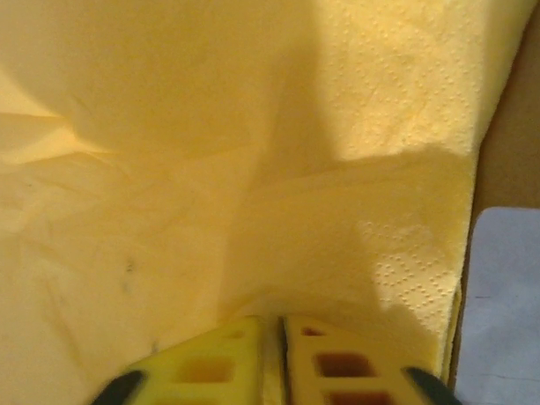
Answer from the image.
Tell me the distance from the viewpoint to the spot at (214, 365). 68mm
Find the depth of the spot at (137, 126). 82mm
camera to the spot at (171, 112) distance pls 80mm
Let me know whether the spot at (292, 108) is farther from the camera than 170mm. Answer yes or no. no
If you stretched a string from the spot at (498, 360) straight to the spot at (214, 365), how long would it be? 67mm
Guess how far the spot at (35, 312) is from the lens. 95mm
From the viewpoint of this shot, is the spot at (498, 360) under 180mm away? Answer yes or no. yes
